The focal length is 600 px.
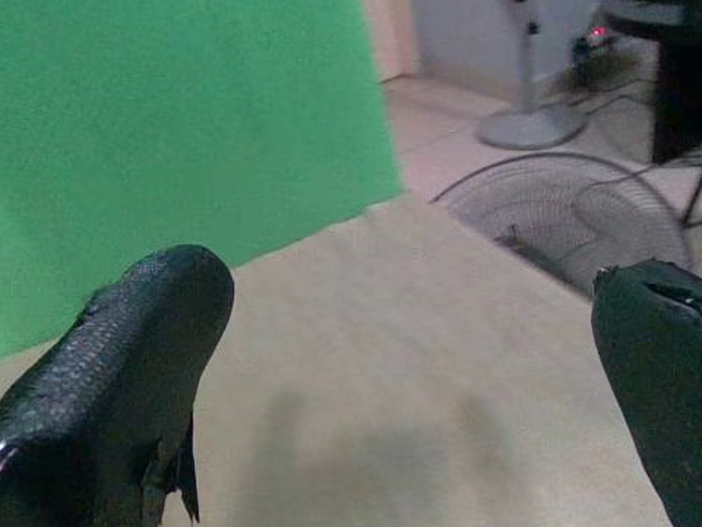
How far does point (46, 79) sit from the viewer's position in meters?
0.284

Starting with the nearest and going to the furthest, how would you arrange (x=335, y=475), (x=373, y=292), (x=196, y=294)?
(x=196, y=294)
(x=335, y=475)
(x=373, y=292)

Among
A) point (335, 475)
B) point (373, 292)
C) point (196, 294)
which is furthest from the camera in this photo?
point (373, 292)

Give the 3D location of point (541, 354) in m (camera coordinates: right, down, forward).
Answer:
(0.081, 0.039, 0.253)

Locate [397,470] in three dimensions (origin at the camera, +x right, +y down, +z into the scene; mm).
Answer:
(17, 77, 224)

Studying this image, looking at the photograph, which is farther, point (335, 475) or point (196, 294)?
point (335, 475)

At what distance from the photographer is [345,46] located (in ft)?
1.056

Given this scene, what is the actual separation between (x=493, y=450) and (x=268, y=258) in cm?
18.7

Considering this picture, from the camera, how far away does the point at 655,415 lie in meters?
0.082

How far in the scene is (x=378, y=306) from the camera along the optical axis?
0.999 feet

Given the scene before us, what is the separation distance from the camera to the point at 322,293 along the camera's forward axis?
1.062 ft

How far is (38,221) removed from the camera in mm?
313

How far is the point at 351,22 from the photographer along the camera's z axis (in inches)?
12.45

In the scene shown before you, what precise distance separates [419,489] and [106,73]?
0.785ft

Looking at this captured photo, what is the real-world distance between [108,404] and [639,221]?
937mm

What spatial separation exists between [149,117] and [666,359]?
0.937 ft

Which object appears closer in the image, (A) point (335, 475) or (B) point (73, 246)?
(A) point (335, 475)

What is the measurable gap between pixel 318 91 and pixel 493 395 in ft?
0.622

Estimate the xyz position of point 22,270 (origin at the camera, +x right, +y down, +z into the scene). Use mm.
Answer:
(-177, 3, 323)

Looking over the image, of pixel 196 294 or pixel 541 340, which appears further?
pixel 541 340

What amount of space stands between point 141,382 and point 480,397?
0.643ft

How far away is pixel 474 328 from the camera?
0.276 meters

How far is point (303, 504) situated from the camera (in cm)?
22.2
